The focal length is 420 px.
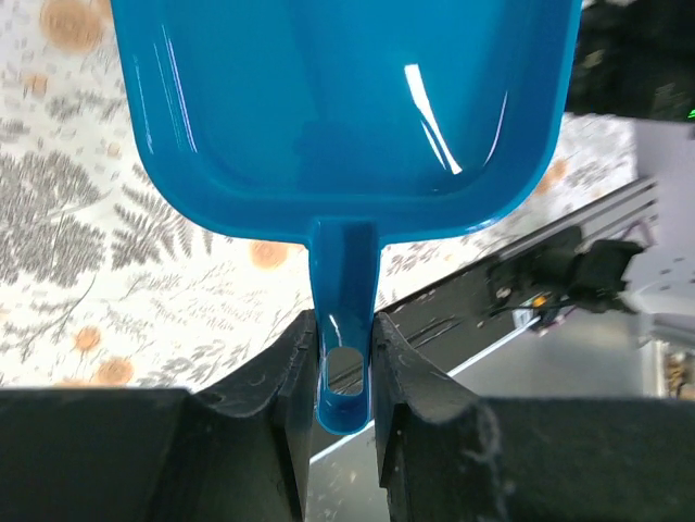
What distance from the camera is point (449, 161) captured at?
13.4 centimetres

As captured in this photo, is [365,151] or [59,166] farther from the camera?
[59,166]

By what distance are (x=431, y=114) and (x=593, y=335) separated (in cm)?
72.3

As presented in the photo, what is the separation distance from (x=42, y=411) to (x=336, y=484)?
0.534 m

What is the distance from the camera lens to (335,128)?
13.2cm

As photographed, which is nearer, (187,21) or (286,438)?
(286,438)

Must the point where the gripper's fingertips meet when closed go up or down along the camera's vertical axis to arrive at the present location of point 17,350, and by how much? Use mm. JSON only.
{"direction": "down", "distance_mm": 50}

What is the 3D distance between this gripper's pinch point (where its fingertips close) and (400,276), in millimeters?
362

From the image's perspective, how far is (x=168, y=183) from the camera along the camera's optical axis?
120 millimetres

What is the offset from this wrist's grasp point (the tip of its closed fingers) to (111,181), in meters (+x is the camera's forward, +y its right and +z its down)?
(0.200, -0.196, -0.089)

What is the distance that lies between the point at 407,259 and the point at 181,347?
0.873ft

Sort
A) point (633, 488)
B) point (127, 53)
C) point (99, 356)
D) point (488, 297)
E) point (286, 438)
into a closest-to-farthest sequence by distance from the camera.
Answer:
point (633, 488) < point (286, 438) < point (127, 53) < point (99, 356) < point (488, 297)

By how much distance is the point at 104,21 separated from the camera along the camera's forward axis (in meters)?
0.330

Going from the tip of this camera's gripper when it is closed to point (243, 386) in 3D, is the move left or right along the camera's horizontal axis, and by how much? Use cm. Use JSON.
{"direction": "left", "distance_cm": 1.8}

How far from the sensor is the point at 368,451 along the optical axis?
1.710ft

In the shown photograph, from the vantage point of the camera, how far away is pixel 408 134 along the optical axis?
0.132 metres

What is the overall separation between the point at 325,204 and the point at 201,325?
1.014 feet

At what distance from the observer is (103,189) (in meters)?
0.347

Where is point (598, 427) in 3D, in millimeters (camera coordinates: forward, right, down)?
(33, 20, 13)

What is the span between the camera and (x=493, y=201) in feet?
0.411

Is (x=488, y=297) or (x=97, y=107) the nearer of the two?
(x=97, y=107)

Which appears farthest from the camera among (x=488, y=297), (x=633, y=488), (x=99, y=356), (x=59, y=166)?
(x=488, y=297)

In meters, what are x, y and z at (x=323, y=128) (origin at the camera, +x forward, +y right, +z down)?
(0.132, -0.008, -0.042)

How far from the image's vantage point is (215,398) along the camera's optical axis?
7.2cm

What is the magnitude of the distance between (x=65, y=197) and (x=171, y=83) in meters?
0.274

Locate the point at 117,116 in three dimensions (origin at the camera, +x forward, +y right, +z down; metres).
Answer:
(0.344, -0.190, -0.121)

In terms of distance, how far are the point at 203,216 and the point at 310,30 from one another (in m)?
0.063
